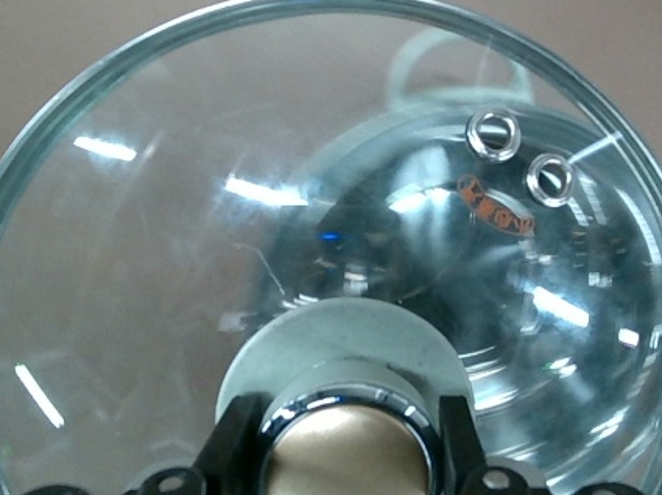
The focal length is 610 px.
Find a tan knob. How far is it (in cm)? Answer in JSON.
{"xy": [345, 492], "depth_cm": 14.0}
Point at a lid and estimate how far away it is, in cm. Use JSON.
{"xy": [279, 153], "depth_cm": 23.3}
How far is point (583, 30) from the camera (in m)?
0.426
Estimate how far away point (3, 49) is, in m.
0.408
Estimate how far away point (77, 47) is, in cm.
41.1
